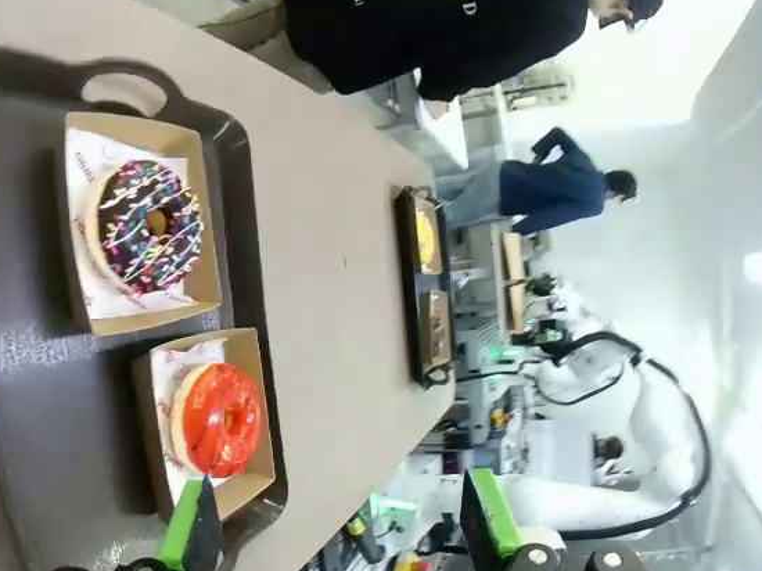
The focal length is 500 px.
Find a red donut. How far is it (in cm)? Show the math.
Position in the image: (216, 412)
Opposite edges: (216, 363), (216, 477)
Apparent size = 477 - 363 = 114 px
Actual size ~ 9.1 cm
Distance from the camera = focal length * actual size / apparent size = 500 * 9.1 / 114 = 39.9 cm
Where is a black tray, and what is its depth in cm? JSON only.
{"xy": [60, 422], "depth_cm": 29.0}
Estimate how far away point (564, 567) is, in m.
0.091
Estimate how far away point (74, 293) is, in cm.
28.3
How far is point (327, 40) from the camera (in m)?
0.849
